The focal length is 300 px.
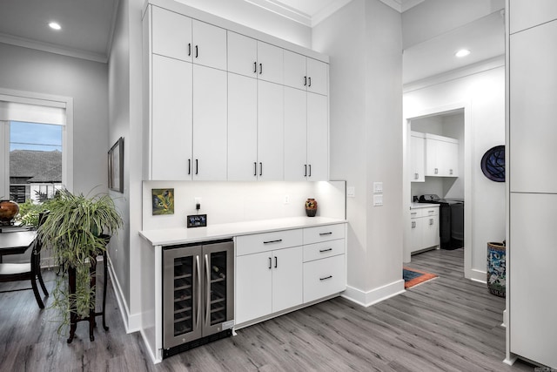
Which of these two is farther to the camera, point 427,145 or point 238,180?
point 427,145

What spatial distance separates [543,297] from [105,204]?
3212 millimetres

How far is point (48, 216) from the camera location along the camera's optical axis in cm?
220

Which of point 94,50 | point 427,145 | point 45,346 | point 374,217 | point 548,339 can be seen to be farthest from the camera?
point 427,145

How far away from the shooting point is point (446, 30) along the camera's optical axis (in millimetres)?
3070

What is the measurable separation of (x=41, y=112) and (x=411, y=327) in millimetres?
5594

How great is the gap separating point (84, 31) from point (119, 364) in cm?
417

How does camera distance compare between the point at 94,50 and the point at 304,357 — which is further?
the point at 94,50

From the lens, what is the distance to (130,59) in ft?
8.43

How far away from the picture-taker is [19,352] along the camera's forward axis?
2.25 metres

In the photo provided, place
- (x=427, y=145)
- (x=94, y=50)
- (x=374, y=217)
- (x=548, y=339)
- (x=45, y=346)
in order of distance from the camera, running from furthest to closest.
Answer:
1. (x=427, y=145)
2. (x=94, y=50)
3. (x=374, y=217)
4. (x=45, y=346)
5. (x=548, y=339)

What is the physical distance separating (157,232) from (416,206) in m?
4.55

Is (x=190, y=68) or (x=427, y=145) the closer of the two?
(x=190, y=68)

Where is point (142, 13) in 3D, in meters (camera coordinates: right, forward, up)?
(-1.19, 2.60, 1.51)

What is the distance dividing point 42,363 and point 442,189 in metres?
7.46

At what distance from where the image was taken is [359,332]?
2.57 meters

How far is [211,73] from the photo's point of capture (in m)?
2.64

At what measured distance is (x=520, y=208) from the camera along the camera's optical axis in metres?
2.08

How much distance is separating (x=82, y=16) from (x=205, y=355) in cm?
414

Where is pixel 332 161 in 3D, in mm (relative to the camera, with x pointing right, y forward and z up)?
(630, 3496, 287)

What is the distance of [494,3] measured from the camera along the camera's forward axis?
2.74m

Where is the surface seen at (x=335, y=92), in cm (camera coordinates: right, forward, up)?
(66, 344, 108)

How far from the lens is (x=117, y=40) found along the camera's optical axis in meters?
3.47
